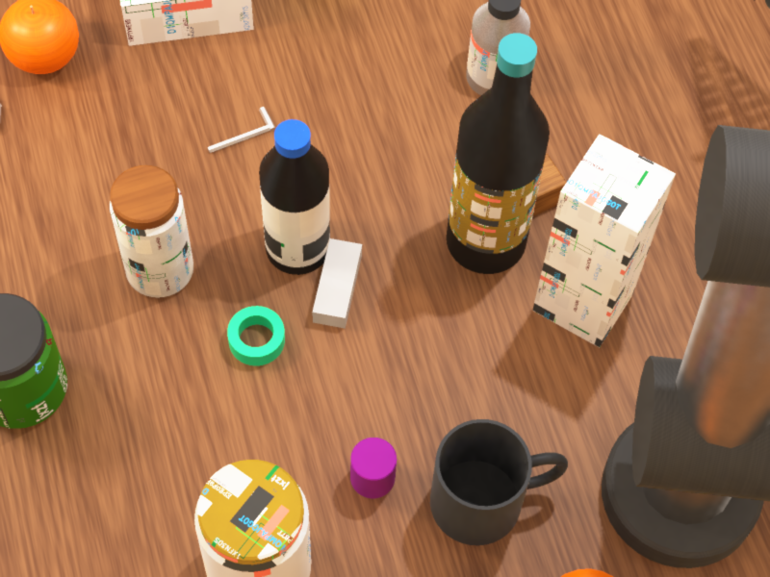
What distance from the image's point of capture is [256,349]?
142.8 centimetres

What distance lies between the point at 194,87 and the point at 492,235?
35.6 cm

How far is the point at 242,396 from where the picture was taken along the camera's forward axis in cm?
142.7

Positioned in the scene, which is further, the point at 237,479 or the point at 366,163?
the point at 366,163

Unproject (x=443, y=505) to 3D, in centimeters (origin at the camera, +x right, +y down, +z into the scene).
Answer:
(4.8, 18.0, 132.6)

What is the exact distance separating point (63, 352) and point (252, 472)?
0.949 feet

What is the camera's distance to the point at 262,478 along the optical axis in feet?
4.06

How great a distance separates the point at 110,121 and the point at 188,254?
0.20 meters

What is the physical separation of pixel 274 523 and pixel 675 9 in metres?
0.73

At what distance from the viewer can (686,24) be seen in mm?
1630

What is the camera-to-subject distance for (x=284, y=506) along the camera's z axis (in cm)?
122.7

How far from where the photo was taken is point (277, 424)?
141.6cm

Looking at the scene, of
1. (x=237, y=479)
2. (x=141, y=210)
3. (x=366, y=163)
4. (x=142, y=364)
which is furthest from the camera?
(x=366, y=163)

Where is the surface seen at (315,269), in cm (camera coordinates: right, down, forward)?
(-6.5, -1.7, 148.7)

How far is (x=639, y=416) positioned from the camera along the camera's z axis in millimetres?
1286

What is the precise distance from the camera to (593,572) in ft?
4.26

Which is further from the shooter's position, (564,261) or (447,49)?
(447,49)
